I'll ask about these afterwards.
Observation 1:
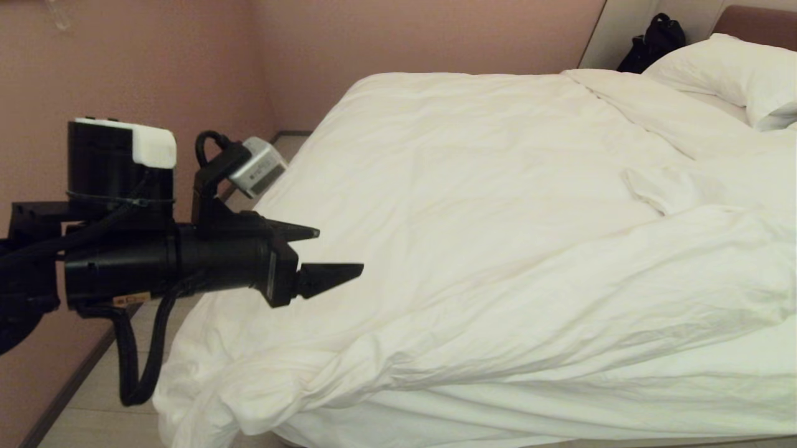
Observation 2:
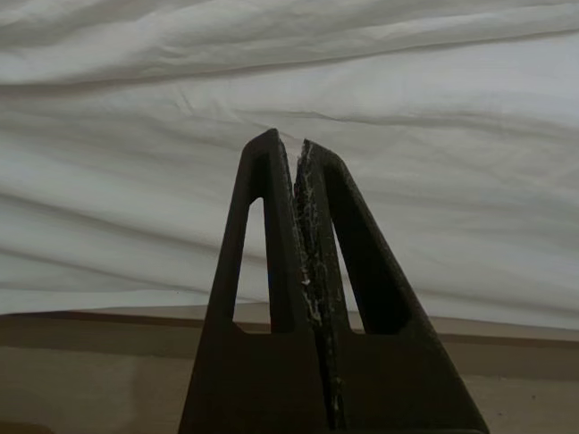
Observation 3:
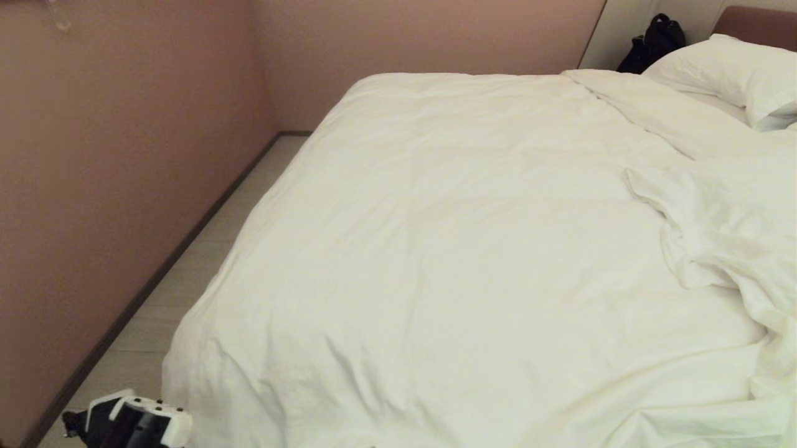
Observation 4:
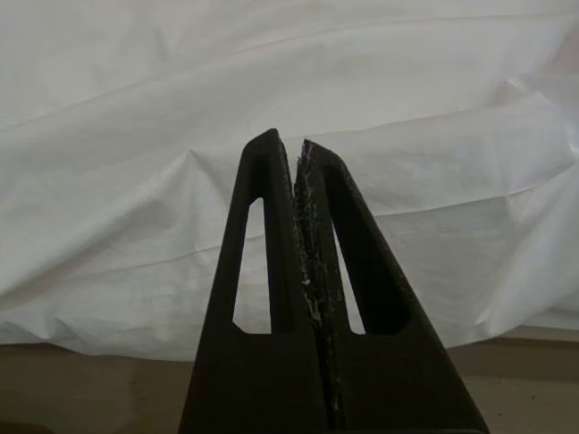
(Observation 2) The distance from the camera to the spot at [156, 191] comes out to 39 cm.
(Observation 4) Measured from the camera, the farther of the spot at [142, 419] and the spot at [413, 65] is the spot at [142, 419].
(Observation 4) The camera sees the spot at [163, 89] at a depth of 28 cm.
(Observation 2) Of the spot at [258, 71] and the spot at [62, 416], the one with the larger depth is the spot at [62, 416].
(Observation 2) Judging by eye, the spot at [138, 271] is 45 cm from the camera.
